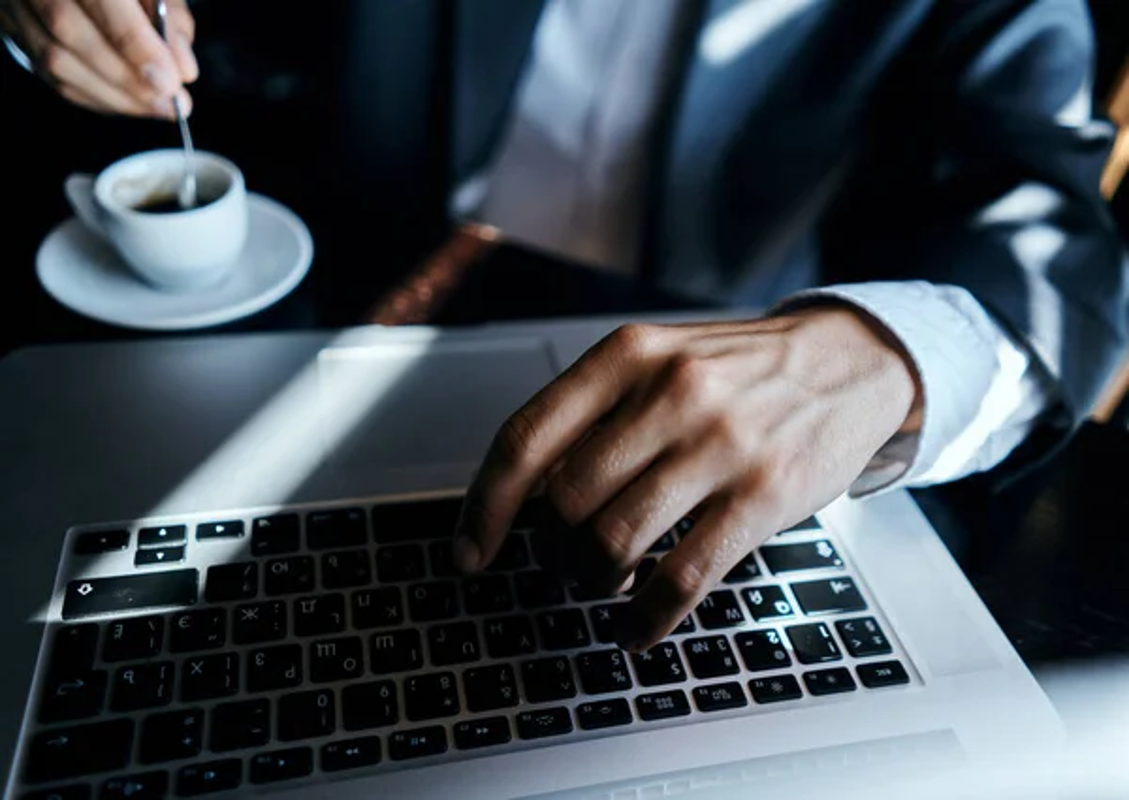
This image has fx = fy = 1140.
Prompt: Looking at the picture, what's the actual width of the white shirt cuff (inches)? A rough figure will do.
Response: Around 3 in across.

Prompt: Depth reading at the white saucer (inches)? A rough figure will do.
Response: That's 19 in.

Prompt: Which of the two, the white coffee cup or the black key at (128, 593), is further from the camera?
Response: Farther: the white coffee cup

Prompt: Say the depth of the white shirt cuff. (in inches) A rough figure will do.
Response: Maybe 17 in.

Prompt: bigger one? the black key at (128, 593) vs the white saucer
Response: The white saucer is bigger.

Prompt: What's the span of the white coffee cup along its longest direction (inches)? A rough figure will do.
Response: Roughly 3 in at its longest.

